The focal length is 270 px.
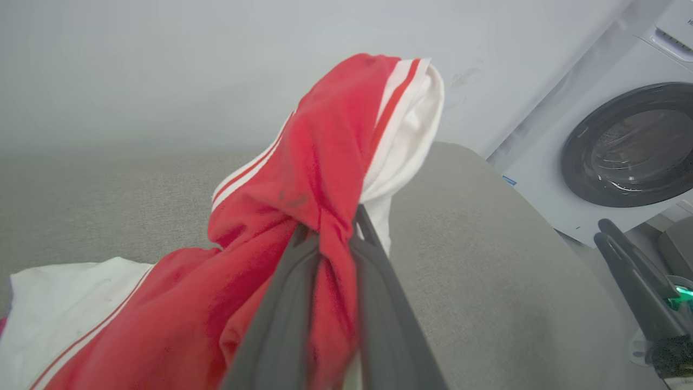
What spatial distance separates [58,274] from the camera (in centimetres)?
22.2

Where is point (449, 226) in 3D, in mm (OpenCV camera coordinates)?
(172, 65, 435)

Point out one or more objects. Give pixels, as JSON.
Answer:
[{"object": "white washing machine", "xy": [622, 146]}, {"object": "garment", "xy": [319, 179]}]

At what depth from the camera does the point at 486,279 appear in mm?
388

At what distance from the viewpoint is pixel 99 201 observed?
0.927 feet

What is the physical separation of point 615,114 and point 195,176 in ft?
3.874

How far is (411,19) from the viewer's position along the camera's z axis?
50.5 centimetres

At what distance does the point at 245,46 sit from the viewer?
1.383 feet

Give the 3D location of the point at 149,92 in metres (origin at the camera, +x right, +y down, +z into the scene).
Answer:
(-0.311, -0.150, 0.412)

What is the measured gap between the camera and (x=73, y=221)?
25.8cm

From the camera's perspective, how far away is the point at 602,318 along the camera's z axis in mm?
432

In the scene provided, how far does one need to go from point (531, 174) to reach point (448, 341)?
3.316ft

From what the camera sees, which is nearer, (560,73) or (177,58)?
(177,58)

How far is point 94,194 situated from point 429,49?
629 millimetres

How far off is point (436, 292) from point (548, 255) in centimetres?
30.4

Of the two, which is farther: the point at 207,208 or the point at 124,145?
the point at 124,145

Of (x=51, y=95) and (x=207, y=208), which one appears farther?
(x=51, y=95)

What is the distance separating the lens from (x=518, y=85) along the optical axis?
0.810m
